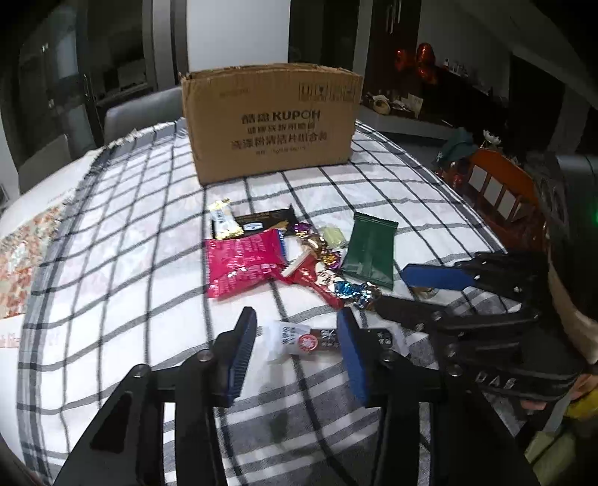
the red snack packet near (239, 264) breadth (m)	0.042
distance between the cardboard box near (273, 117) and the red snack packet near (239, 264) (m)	0.188
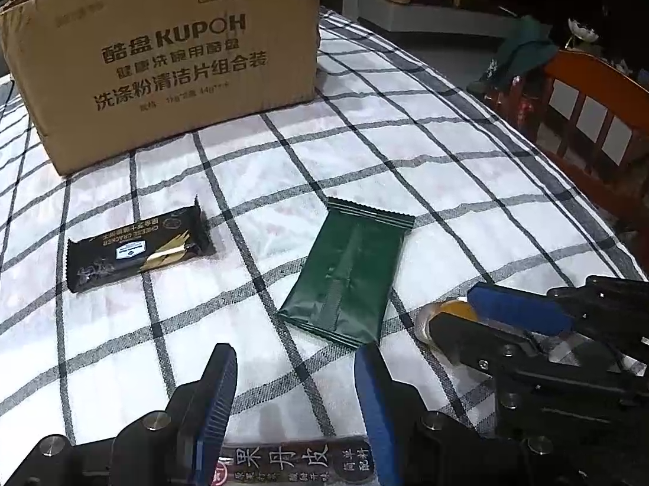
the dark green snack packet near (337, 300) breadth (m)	0.046
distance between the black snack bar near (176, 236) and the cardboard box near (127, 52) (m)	0.134
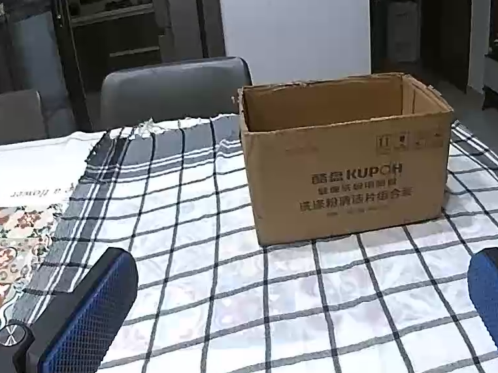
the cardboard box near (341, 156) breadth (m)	0.224
